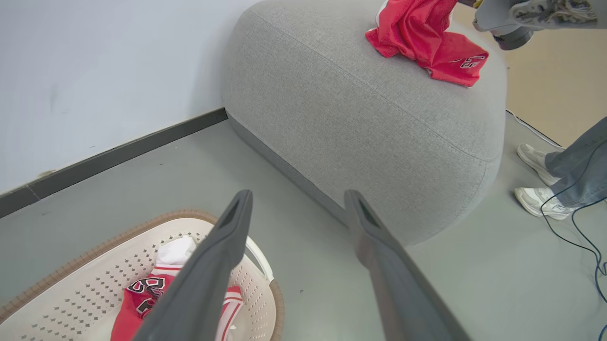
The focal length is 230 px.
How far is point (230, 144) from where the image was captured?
25.52 inches

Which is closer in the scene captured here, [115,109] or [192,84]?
[115,109]

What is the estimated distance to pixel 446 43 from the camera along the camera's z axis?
0.37 metres

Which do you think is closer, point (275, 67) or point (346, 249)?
point (275, 67)

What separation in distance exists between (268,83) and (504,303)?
31.36 inches

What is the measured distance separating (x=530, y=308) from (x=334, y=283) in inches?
22.81

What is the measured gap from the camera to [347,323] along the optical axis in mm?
438

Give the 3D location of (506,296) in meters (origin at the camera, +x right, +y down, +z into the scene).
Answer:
(0.544, 0.353, 0.592)

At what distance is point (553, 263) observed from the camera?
2.370ft

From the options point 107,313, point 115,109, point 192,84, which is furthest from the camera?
point 192,84

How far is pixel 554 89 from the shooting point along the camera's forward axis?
1298 mm

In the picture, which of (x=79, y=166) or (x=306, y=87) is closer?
(x=306, y=87)

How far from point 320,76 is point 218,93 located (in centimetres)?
34.9

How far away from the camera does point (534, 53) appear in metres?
1.28

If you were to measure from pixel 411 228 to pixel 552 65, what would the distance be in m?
1.67

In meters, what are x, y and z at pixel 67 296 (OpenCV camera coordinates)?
(-0.283, 0.158, 0.260)

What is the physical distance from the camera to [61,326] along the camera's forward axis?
273mm

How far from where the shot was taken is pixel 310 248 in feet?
1.70

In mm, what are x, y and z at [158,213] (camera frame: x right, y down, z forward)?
(-293, 100, 468)

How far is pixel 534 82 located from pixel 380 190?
5.525ft

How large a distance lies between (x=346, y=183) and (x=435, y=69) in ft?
0.78

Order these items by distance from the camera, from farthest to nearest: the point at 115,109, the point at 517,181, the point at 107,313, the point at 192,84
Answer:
the point at 517,181 → the point at 192,84 → the point at 115,109 → the point at 107,313

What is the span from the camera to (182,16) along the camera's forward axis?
414 mm
